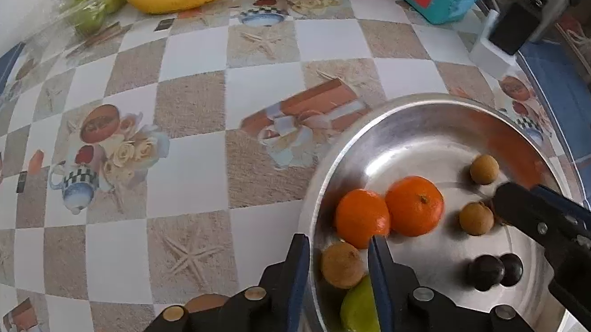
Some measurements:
Q1. Is the brown round fruit at (342, 265)'s width under 2.1in?
A1. Yes.

Q2. Say which is more distant from the camera: the tangerine at (414, 201) or the steel bowl at (431, 136).
A2. steel bowl

Q3. If you measured straight from the brown round fruit at (342, 265) to the steel bowl at (431, 136) with a ruler, what would you get, in inches? Digits only.
A3. 4.9

Q4. please estimate depth for the brown round fruit at (342, 265)
Measure in inches. Digits only.
A4. 5.6

